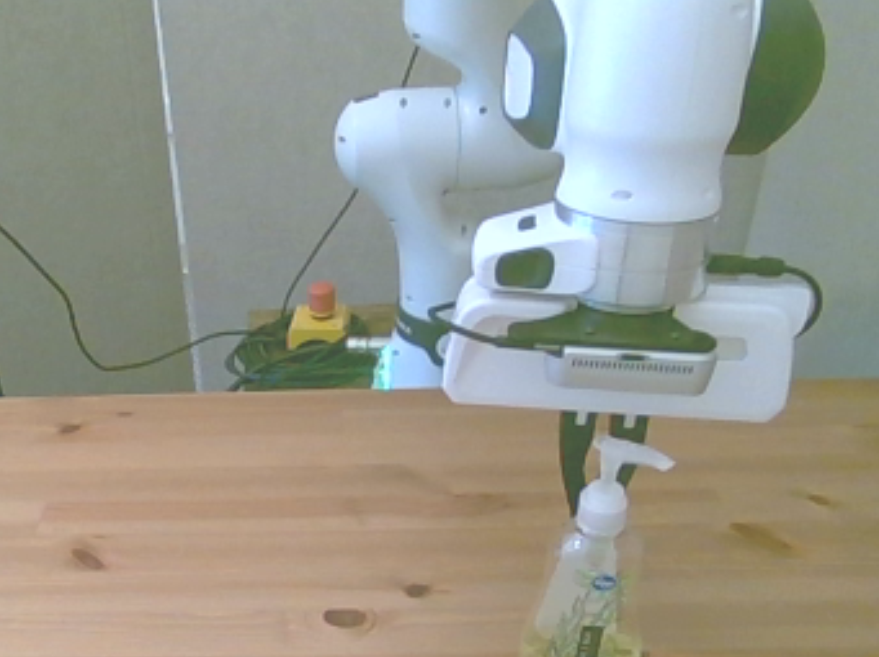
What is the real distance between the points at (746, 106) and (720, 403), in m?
0.167
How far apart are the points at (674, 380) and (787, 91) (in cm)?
17.1
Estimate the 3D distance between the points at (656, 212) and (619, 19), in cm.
9.5
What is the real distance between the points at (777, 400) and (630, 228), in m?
0.147
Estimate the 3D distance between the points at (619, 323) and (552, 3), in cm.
18.1
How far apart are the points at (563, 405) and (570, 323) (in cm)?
5.6
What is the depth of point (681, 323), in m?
0.572
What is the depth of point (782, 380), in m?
0.579
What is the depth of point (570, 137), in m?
0.536
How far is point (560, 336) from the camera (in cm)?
59.0
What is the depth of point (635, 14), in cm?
48.1
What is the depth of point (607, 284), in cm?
54.4
